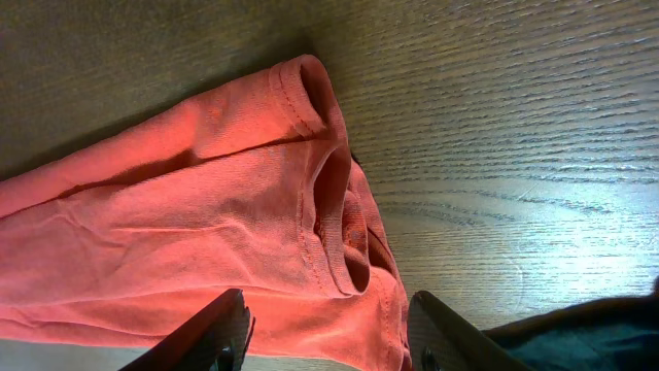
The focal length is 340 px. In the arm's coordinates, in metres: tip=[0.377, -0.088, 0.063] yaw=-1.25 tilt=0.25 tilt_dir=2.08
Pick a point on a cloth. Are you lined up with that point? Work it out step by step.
Cloth: pixel (216, 201)
Going straight down, the gripper lands at: (346, 245)
Offset right in the picture ≈ -0.069 m
Offset up in the picture ≈ -0.008 m (measured parallel to the ground, though from here the point appears above the landing spot)
Picture right, in the arm's axes = (cos(yaw), sin(yaw)) = (cos(-1.25), sin(-1.25)) = (0.315, -0.949)
Picture up, in the arm's axes = (-sin(yaw), cos(yaw)) = (0.949, 0.315)
Move = offset right × picture right + offset up × picture up = -0.069 × (0.315, -0.949) + (-0.008) × (0.949, 0.315) = (-0.029, 0.063) m
New position = tip + move = (0.377, -0.088) + (-0.029, 0.063) = (0.348, -0.025) m
Distance to move = √((-0.029)² + 0.063²) = 0.069 m
Lined up (within 0.02 m)? 0.069 ≥ 0.02, so no
